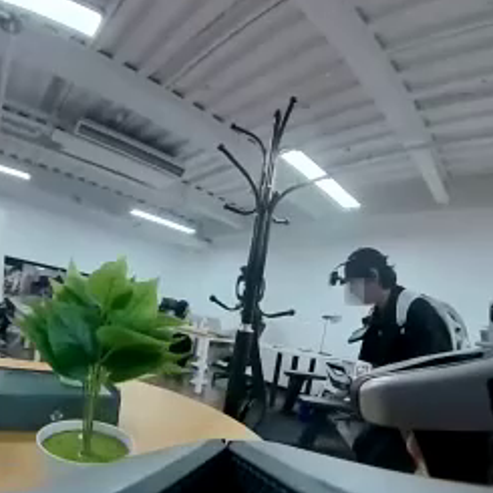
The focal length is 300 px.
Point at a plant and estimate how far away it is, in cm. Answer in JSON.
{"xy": [95, 326], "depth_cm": 28.1}
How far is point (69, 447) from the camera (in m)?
0.30
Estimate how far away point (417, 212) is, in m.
3.24
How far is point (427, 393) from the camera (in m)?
0.13
